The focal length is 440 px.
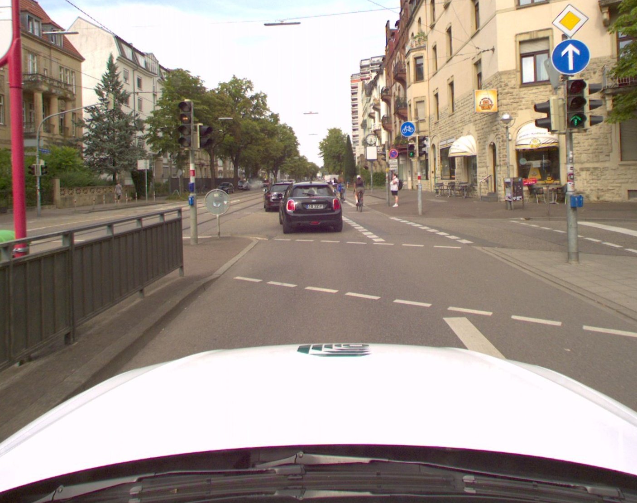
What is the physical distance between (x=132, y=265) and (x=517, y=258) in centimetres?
644

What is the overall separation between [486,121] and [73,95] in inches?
1494

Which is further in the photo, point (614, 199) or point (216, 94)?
point (216, 94)

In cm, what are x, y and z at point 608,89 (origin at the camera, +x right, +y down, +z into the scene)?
(1126, -613, 1601)

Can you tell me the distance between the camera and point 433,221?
48.4 ft

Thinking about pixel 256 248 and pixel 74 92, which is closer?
pixel 256 248

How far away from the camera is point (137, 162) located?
3763 cm

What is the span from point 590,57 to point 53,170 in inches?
1242

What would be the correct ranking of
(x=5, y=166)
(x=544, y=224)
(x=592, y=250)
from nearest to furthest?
1. (x=592, y=250)
2. (x=544, y=224)
3. (x=5, y=166)

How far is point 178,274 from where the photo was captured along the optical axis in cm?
710

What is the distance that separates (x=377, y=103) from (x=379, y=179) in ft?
38.8

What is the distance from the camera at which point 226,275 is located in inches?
286

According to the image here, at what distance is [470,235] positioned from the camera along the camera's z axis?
36.2 feet

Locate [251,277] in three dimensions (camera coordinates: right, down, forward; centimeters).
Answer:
(-105, 37, 705)

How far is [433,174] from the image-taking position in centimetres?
3295

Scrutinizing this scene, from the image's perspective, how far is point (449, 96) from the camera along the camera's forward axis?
2698cm

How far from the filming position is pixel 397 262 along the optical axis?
791 cm

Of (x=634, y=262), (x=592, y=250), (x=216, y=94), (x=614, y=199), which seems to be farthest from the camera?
(x=216, y=94)

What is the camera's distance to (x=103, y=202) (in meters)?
35.2

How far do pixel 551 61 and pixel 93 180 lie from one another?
3438 centimetres

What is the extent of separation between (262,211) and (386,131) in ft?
126

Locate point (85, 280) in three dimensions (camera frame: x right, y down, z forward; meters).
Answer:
(-2.15, 0.25, 4.20)

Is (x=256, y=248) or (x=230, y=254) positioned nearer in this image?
(x=230, y=254)
